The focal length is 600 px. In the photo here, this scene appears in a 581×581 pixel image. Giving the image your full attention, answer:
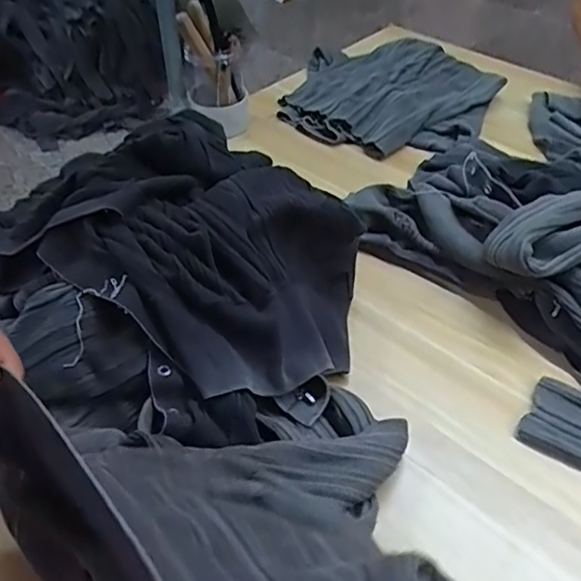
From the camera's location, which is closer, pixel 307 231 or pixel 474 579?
pixel 474 579

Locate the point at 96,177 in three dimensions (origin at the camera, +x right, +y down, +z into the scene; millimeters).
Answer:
(-166, -97, 517)

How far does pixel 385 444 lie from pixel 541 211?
0.894ft

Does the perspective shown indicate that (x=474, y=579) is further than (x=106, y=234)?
No

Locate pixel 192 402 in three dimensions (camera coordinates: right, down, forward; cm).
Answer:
(-7.2, 8.3, 44.6)

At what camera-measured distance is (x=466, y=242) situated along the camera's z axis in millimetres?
590

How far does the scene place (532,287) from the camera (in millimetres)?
554

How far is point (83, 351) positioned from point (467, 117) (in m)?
0.605

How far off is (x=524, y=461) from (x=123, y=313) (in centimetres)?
33.5

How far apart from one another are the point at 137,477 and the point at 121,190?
0.872 ft

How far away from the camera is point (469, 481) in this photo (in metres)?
0.466

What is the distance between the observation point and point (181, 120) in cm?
62.8

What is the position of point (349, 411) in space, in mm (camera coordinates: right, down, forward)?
(47, 98, 484)

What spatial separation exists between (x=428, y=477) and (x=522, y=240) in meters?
0.221

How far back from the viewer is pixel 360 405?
0.488 m

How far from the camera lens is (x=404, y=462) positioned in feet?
1.520

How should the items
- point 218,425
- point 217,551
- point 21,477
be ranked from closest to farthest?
point 217,551, point 21,477, point 218,425

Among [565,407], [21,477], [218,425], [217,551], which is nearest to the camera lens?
[217,551]

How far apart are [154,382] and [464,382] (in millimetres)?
268

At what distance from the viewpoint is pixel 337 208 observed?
0.548 m

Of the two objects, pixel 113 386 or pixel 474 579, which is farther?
pixel 113 386

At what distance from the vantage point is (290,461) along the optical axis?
427 mm

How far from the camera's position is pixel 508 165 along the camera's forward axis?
67.3 centimetres
